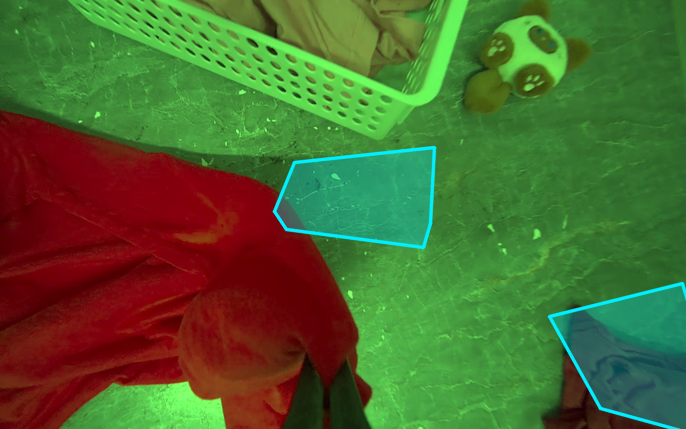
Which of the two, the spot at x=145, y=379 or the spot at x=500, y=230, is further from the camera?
the spot at x=500, y=230
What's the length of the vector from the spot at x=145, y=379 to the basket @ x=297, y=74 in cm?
26.3cm
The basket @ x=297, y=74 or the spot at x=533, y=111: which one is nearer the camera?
the basket @ x=297, y=74
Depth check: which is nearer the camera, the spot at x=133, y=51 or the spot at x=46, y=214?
the spot at x=46, y=214
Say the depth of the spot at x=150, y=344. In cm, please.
19.4cm
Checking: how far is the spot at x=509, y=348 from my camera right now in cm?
22.6cm
